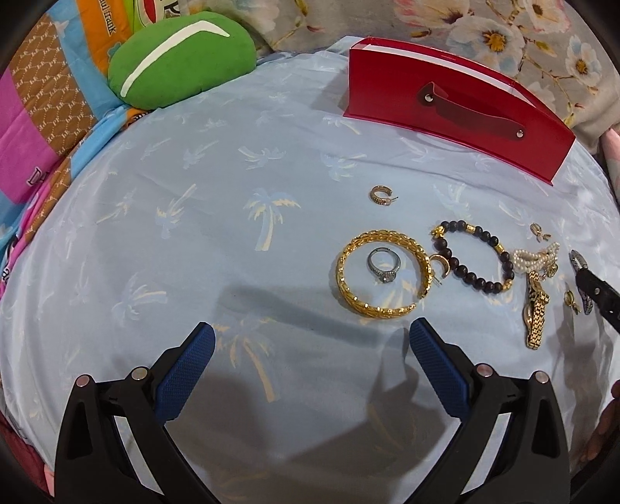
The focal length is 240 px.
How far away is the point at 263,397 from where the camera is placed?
10.2 cm

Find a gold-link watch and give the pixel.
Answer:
(536,314)

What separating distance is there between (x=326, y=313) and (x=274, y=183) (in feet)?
0.374

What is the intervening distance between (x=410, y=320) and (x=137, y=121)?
0.554 meters

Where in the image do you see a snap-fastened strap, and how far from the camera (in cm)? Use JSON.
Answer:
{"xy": [457, 116], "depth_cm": 18.4}

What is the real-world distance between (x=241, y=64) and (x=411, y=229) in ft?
1.715

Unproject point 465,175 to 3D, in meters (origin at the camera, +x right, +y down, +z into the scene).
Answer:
(0.156, -0.076, 0.193)

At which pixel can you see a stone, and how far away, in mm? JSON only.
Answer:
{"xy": [382, 266], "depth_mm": 142}

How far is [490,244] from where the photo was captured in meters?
0.145

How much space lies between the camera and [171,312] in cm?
12.8

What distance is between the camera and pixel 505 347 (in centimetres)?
10.3

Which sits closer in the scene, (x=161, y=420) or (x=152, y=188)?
(x=161, y=420)

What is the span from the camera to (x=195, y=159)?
0.221 metres

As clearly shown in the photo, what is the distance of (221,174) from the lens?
0.201 m

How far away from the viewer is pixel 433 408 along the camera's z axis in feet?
0.301

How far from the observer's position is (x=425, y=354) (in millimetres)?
91

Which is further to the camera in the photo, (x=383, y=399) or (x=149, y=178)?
(x=149, y=178)

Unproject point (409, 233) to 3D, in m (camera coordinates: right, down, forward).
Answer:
(0.069, -0.012, 0.154)

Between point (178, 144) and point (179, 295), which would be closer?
point (179, 295)

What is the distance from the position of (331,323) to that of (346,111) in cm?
26.1
